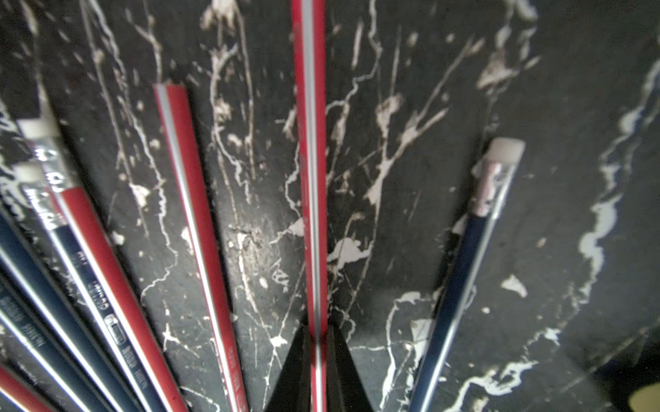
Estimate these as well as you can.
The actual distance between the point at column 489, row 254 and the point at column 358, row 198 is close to 0.042 m.
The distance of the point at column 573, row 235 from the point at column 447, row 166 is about 0.043 m.
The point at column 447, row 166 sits 0.058 m from the camera.
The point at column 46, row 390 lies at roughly 0.099 m from the camera.
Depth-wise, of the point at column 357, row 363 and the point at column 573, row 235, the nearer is the point at column 573, row 235.
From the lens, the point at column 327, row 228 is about 0.066 m away.
